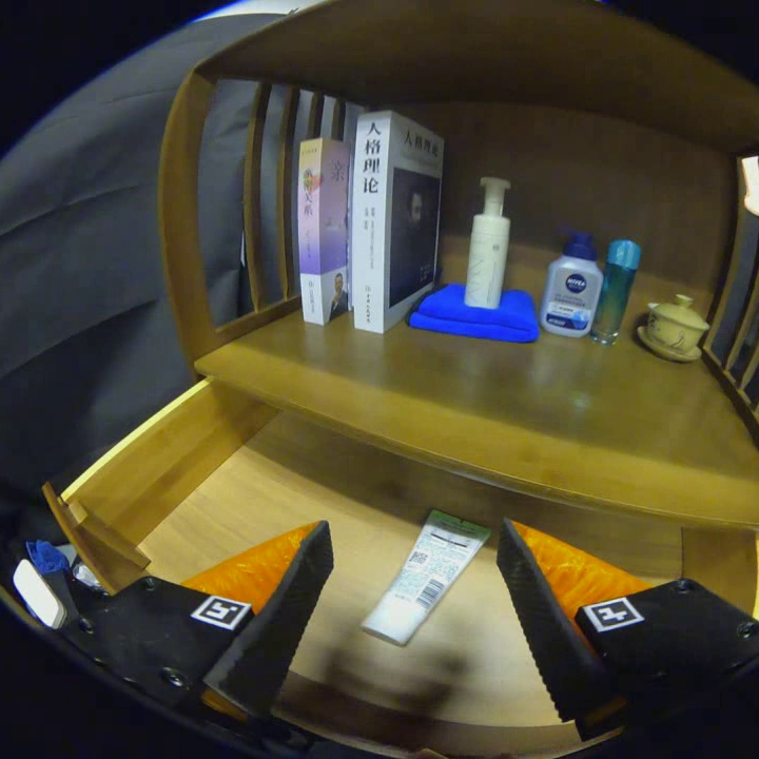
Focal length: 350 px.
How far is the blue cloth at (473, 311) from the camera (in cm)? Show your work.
Real size ~ 12.5 cm
Edges: (418, 305), (536, 318)
Apparent size = sqrt((536 - 418)**2 + (318 - 305)**2) = 119 px
Distance = focal length * real size / apparent size = 350 * 12.5 / 119 = 36.8 cm
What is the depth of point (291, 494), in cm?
29.8
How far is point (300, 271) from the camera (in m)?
0.330
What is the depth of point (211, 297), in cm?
69.1
